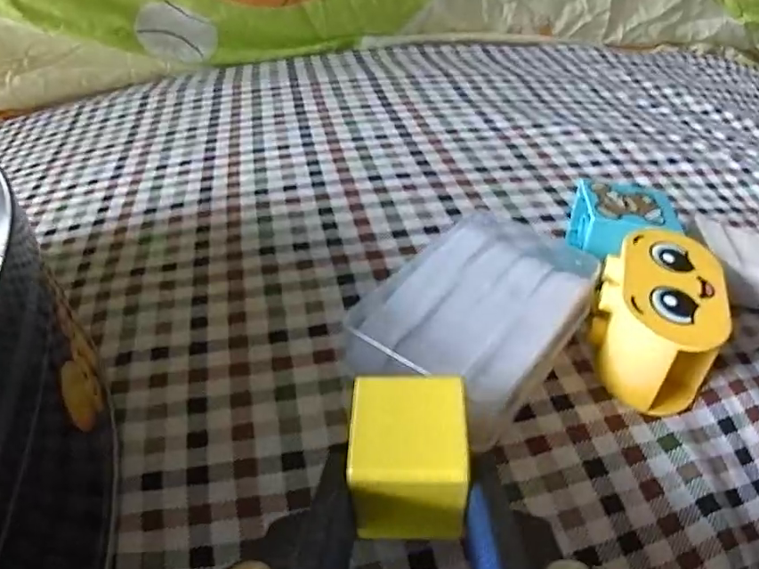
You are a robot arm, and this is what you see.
[request] If the arm is centered on the yellow smiley block at [658, 330] and needs to be centered on the yellow cube at [407, 459], does it move right or left in the camera view? Return JSON.
[reply] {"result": "left"}
[request] Facing the camera, which way do I nudge the yellow cube at [407, 459] so it gets nearer the blue bear block at [609, 209], my left or right? Return JSON.
[reply] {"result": "left"}
[request] For someone looking through this camera's viewfinder, is the yellow smiley block at [658, 330] on their right or left? Return JSON.
[reply] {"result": "right"}
[request] Leaving out the nearer of the yellow cube at [407, 459] and the blue bear block at [609, 209] to the camera, is the blue bear block at [609, 209] the one left? Return JSON.
[reply] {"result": "yes"}
